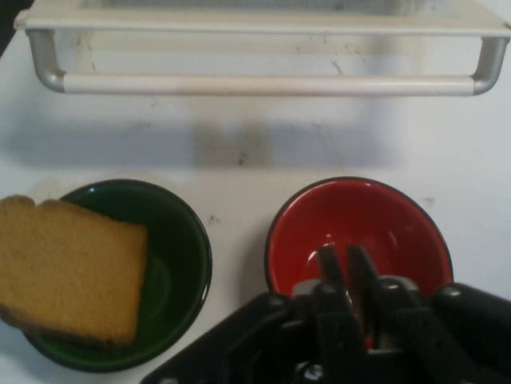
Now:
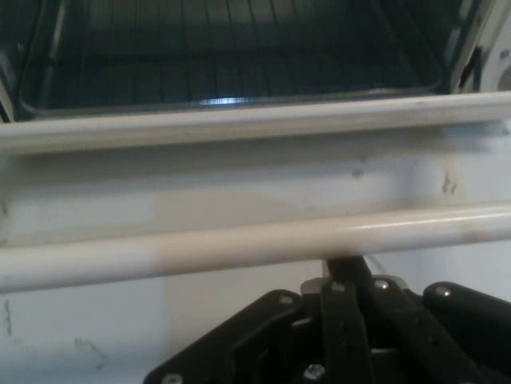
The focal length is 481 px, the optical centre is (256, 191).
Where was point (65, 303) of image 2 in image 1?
[132, 69]
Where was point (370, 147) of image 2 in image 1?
out of view
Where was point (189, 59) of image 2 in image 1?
out of view
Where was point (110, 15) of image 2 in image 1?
out of view
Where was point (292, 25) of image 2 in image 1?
out of view
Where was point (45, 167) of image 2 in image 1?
out of view
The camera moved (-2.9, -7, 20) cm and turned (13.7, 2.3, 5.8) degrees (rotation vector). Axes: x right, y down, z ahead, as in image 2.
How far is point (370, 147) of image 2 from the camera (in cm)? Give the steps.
Same point in image 1: out of view, so can't triangulate
Depth by eye ≈ 45.7 cm
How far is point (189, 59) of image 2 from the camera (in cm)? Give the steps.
Same point in image 1: out of view, so can't triangulate
Depth by eye ≈ 53.0 cm
